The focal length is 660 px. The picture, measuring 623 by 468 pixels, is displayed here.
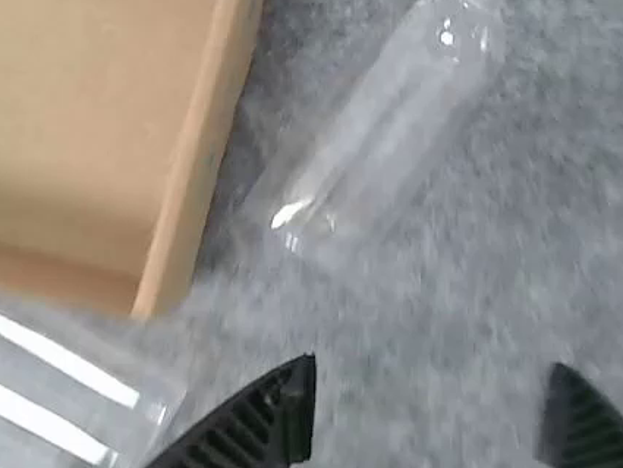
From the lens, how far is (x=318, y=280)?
0.787 feet

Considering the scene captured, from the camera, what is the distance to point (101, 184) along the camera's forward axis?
24.5 centimetres

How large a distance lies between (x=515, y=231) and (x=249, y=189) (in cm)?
9.8

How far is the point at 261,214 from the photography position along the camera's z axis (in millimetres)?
240

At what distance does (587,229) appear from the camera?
0.24 m

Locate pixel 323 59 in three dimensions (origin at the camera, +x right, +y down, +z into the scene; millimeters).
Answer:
(4, -62, 240)

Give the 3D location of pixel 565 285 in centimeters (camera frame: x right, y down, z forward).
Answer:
(9.5, 1.9, 23.8)

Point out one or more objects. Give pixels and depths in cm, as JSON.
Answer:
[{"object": "bottle", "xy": [389, 112], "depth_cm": 23.9}, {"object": "box", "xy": [81, 84], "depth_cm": 24.6}]

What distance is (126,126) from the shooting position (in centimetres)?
24.4

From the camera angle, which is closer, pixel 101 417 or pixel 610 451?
pixel 610 451

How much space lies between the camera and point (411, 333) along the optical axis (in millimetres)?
239

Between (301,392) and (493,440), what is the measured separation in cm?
14.4

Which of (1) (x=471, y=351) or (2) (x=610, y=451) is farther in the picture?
(1) (x=471, y=351)

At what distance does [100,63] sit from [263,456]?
7.09 inches

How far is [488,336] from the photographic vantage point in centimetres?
23.9

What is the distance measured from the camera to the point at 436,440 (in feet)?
0.79
